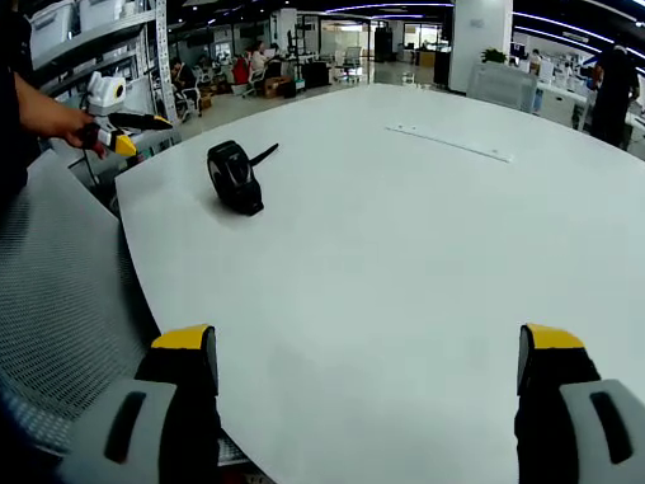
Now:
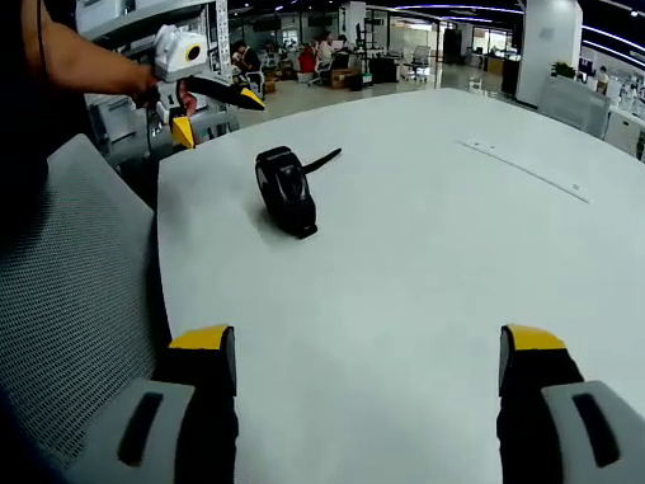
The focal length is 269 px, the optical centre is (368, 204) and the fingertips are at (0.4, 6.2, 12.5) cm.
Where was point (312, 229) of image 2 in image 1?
[260, 206]
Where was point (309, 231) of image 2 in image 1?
[257, 207]
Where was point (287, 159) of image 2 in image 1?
[234, 149]
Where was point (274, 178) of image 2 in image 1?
[225, 166]
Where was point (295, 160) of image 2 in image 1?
[241, 151]
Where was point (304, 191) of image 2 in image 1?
[249, 174]
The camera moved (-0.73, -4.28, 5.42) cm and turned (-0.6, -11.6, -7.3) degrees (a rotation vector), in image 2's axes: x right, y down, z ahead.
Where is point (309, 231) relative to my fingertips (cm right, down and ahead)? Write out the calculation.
Match in image 1: (257, 207)
Lens distortion: small
With the camera's turn undone = (257, 207) rotated by (0.6, 11.6, 7.3) degrees = (317, 194)
Parallax in y = 194 - 231 = -37 px
Pixels from centre = 194 - 204 = -10 px
Depth = (focal length * move down - pixels from centre * move ahead) / parallax = (269 * (-4.28) - (-10) * 5.42) / (-37) = (-1151.32 - (-54.2)) / (-37) = -1097.12 / (-37) = 29.7 cm
Right of the camera ≈ -6.7 cm
Down from the camera ≈ 3.1 cm
From the fingertips = (right, down, depth) - fingertips = (-6.7, 3.1, 29.7) - (0.4, 6.2, 12.5) = (-7.1, -3.1, 17.2) cm
Between the fingers? no
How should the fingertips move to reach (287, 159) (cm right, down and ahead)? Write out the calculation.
Match in image 1: (234, 149)
Lens distortion: too large to triangulate
Depth ≈ 28.8 cm
Right of the camera ≈ -9.1 cm
Down from the camera ≈ -5.0 cm
From the fingertips = (right, down, depth) - fingertips = (-9.1, -5.0, 28.8) - (0.4, 6.2, 12.5) = (-9.5, -11.2, 16.3) cm
Between the fingers? no
